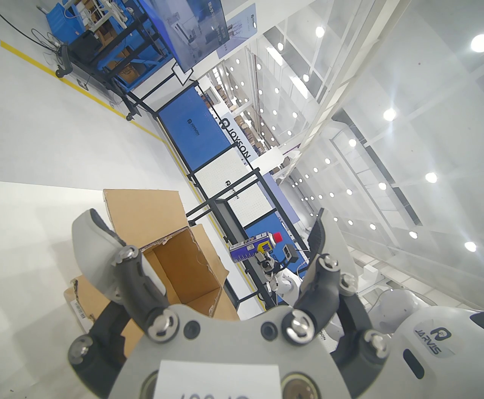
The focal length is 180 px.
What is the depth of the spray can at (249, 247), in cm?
63.7
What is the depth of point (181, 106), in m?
3.48
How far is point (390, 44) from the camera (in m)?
3.19
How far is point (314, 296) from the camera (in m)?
0.07
